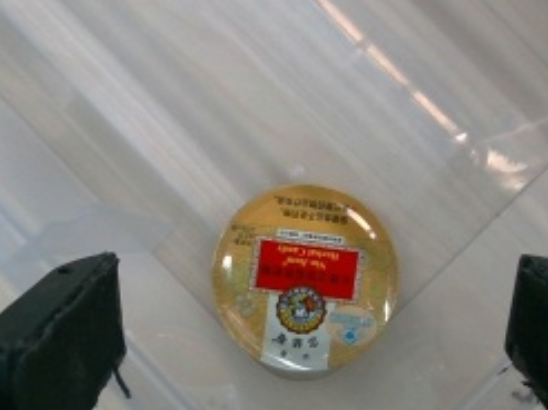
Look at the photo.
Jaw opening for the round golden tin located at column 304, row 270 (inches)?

2.7 inches.

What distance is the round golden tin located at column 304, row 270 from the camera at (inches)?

6.9 inches.

